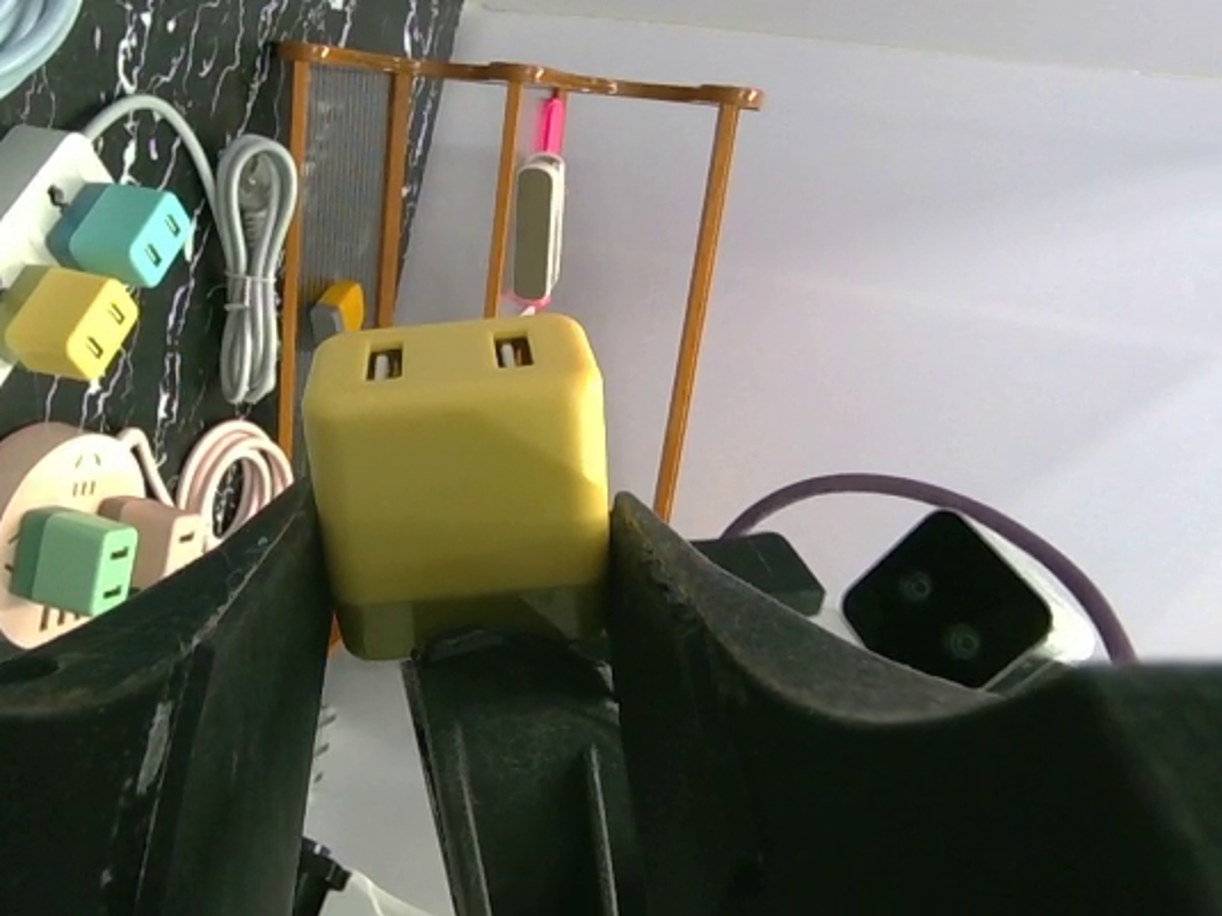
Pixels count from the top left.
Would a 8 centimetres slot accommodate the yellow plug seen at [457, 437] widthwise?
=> Yes.
